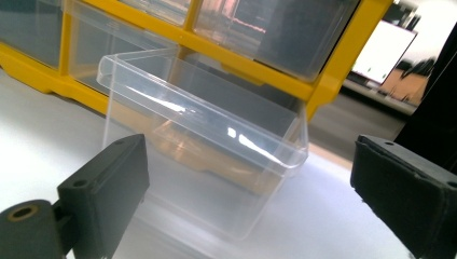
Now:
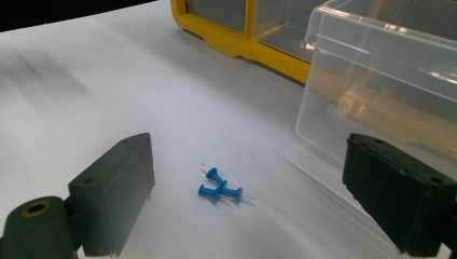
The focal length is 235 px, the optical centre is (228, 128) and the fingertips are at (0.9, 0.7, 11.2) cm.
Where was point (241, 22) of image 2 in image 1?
[57, 57]
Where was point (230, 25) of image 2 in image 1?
[43, 59]
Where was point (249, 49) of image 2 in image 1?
[64, 86]
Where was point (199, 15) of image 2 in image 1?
[3, 41]
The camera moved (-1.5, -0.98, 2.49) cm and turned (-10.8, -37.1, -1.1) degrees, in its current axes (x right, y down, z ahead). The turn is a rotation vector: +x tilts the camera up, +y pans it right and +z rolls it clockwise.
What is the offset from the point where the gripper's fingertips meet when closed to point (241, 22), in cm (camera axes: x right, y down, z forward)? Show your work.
In image 1: (57, 57)
Lens distortion: small, but the point shifts too little to triangulate reliably
Estimated depth ≈ 26.3 cm
Right of the camera ≈ 1.6 cm
Down from the camera ≈ -12.0 cm
Offset = (right, down, depth) − fingertips = (1.6, -12.0, 26.3) − (0.9, 0.7, 11.2) = (0.7, -12.7, 15.1) cm
Between the fingers? no
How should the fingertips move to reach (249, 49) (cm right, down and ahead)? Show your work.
In image 1: (64, 86)
Lens distortion: small
With the camera's turn undone = (64, 86) rotated by (10.8, 37.1, 1.1) degrees = (235, 48)
Parallax in x = 235 − 249 = -14 px
Pixels from centre = 235 − 228 = 7 px
Depth = (focal length × move right − pixels from centre × move ahead) ÷ parallax = (235 × (-1.5) − 7 × 2.49) ÷ (-14) = (-352.5 − 17.43) ÷ (-14) = -369.93 ÷ (-14) = 26.4 cm
Right of the camera = (x − centre x) × depth ÷ focal length = (249 − 228) × 26.4 ÷ 235 = 2.4 cm
Down from the camera = (y − centre y) × depth ÷ focal length = (49 − 128) × 26.4 ÷ 235 = -8.9 cm
Offset = (right, down, depth) − fingertips = (2.4, -8.9, 26.4) − (0.9, 0.7, 11.2) = (1.5, -9.6, 15.2) cm
Between the fingers? no
